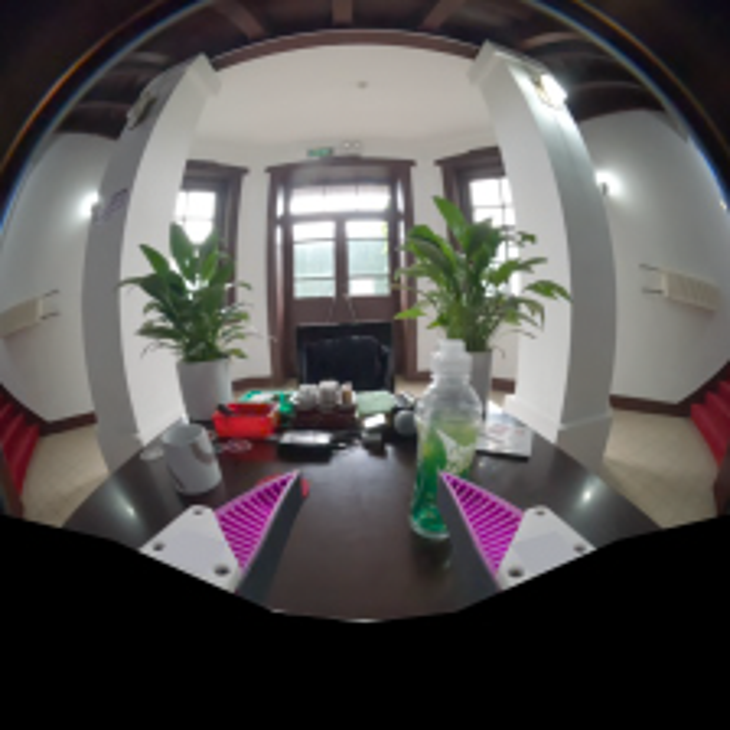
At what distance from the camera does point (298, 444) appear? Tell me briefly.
0.508 m.

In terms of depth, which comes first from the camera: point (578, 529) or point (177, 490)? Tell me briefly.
Point (578, 529), I think.

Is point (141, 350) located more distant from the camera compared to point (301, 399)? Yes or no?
yes

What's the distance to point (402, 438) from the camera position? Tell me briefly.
About 0.558 m from the camera.

